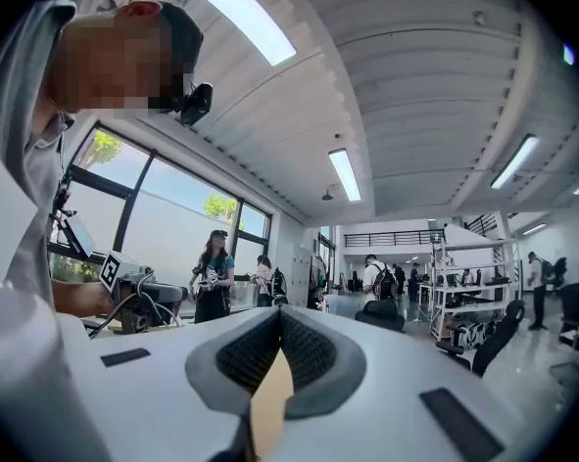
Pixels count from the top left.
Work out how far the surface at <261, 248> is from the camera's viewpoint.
3.19 metres
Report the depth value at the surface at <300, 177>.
2.55 metres
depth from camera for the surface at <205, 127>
1.55 metres
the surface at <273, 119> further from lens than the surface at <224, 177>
Nope
